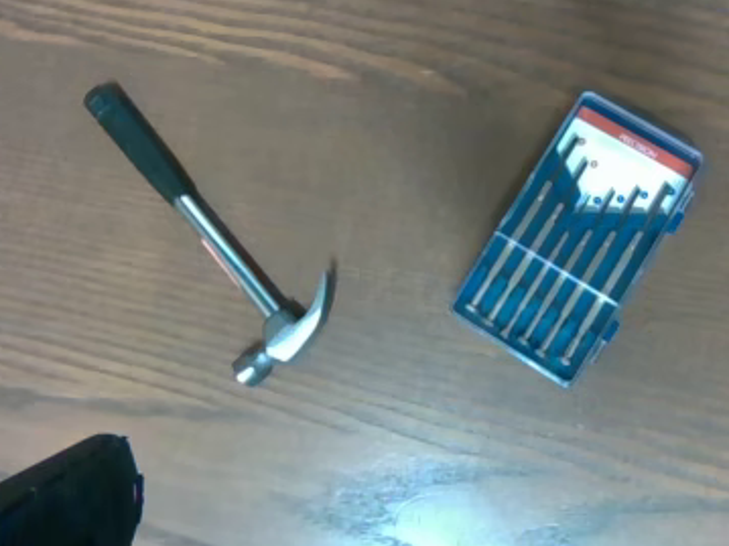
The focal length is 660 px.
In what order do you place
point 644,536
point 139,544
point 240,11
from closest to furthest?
point 644,536
point 139,544
point 240,11

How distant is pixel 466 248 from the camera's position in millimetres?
331

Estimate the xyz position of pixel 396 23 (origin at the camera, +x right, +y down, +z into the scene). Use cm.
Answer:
(1.8, -13.6, 35.4)

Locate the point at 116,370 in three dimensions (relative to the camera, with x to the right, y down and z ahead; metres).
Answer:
(-0.125, 0.050, 0.363)

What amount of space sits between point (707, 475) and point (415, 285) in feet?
0.55

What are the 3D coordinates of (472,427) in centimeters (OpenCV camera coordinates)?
(5.3, 7.5, 32.1)

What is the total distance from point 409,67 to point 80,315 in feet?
0.71

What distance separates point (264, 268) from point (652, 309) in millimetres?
197

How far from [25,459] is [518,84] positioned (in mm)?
320

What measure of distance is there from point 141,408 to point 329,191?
14.6 centimetres

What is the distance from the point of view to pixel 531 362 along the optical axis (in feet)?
1.01

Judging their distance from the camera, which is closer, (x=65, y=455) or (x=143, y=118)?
(x=65, y=455)

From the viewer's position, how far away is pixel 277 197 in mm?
356

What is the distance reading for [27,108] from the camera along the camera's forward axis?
15.49 inches

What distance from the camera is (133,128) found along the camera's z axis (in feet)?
1.21

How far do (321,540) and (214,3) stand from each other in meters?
0.29

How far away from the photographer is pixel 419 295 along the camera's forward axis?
1.094 ft

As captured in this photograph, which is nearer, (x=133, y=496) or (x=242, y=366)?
(x=133, y=496)

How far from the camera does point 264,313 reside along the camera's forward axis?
0.34m

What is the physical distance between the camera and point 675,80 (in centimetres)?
31.8

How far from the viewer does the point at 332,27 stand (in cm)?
36.1

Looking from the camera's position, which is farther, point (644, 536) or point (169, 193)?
point (169, 193)

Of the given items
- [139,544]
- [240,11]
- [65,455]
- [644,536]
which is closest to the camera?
[65,455]
